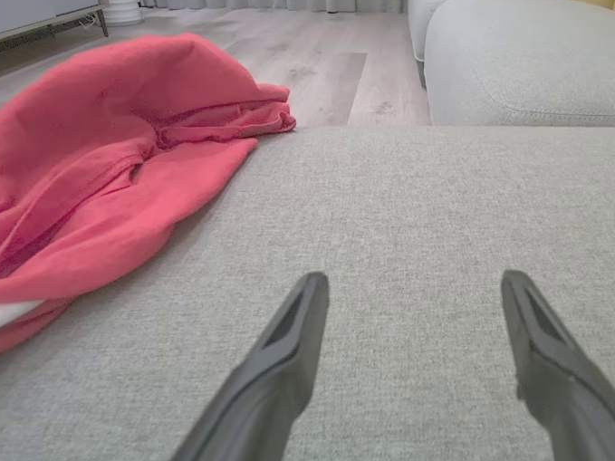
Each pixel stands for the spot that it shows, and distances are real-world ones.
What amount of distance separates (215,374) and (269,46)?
2.498m

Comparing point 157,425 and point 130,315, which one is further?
point 130,315

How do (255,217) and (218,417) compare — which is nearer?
(218,417)

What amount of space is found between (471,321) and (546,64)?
0.599m

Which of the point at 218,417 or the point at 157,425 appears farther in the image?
the point at 157,425

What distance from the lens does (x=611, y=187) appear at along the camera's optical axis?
0.252 m

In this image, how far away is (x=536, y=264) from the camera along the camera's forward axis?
202 mm

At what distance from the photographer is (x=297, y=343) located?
0.084 m

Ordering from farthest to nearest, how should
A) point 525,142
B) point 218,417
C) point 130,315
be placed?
point 525,142
point 130,315
point 218,417

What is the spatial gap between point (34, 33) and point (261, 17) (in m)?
1.310

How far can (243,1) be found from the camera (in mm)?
3604

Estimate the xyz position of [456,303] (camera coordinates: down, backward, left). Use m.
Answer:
(0.033, -0.189, -0.066)

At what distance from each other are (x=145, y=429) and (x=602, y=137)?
0.378 metres

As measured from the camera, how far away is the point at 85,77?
28.6 centimetres

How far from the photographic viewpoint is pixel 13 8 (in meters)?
2.154

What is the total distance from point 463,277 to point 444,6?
1.356m

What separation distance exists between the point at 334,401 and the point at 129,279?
0.411 ft

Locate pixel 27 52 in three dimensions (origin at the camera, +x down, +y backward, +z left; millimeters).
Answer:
(-863, -2502, 1337)

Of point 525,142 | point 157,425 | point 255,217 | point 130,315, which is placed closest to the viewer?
point 157,425

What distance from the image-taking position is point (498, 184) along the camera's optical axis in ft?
0.890

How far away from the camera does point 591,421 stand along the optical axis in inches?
2.31

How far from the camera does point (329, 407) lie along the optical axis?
16.0 centimetres

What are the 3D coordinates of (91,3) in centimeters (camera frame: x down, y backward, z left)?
(-120.0, -266.0, 111.3)
